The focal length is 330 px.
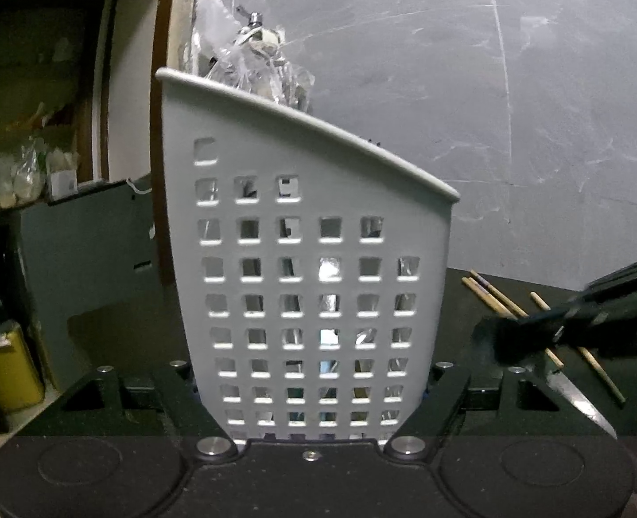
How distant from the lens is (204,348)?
0.083 m

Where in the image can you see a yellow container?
[11, 371]

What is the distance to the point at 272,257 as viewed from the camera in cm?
7.6

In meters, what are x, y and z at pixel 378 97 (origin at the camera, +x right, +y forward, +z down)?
(0.105, 0.528, -0.280)

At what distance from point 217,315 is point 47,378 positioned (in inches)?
66.86

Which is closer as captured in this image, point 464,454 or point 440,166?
point 464,454

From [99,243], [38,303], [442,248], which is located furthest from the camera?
[99,243]

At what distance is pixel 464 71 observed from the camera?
0.430 meters

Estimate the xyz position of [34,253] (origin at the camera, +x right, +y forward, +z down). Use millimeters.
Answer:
(-805, 694, -24)

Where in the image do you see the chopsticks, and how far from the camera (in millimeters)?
[498,297], 375 millimeters

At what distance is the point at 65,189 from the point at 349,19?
156.6cm

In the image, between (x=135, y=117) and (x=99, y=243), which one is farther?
(x=135, y=117)

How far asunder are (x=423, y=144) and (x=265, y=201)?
0.499 meters

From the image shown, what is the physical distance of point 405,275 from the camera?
0.080 meters

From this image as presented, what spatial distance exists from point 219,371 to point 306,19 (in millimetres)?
719

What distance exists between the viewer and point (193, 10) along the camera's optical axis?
1.985ft

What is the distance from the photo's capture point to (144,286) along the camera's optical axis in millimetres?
1023

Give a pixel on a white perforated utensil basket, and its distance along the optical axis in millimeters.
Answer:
(308,229), 74 millimeters

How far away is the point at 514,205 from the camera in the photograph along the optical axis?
43.7cm

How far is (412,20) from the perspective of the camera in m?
0.452
